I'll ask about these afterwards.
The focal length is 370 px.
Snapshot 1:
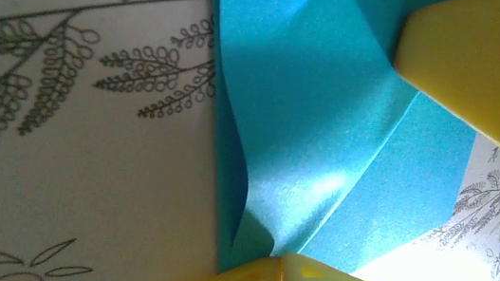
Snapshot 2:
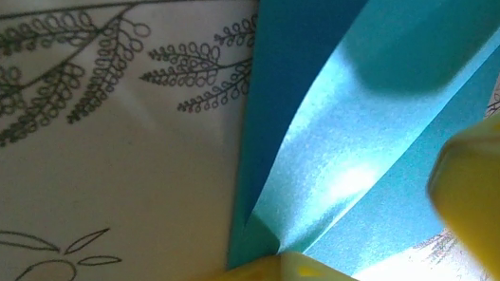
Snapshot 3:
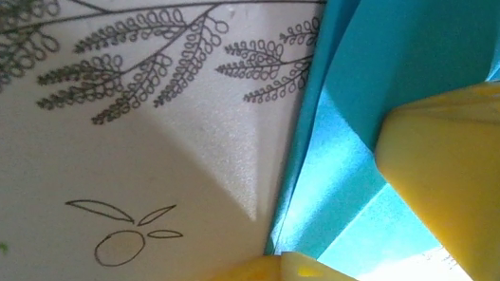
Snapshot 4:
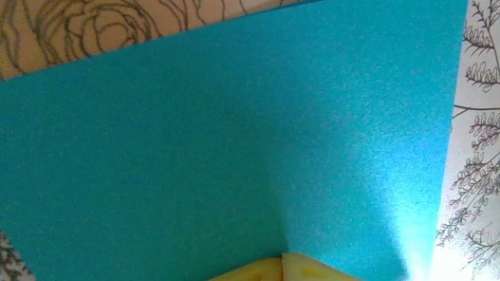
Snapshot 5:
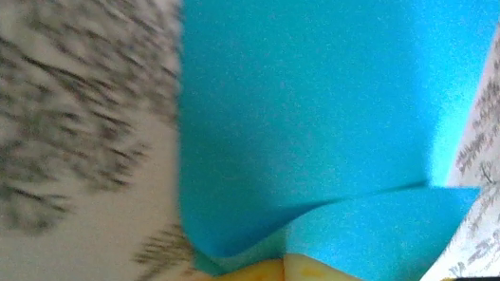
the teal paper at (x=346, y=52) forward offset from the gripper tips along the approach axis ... 11 millimetres
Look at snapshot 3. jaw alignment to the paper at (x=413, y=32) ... right: 30 millimetres and up: 56 millimetres
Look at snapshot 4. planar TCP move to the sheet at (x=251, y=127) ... left: 6 millimetres and up: 43 millimetres
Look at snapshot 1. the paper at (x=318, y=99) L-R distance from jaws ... right: 8 millimetres
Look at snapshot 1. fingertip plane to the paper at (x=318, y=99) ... 5 millimetres
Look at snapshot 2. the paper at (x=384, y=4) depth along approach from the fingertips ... 11 millimetres
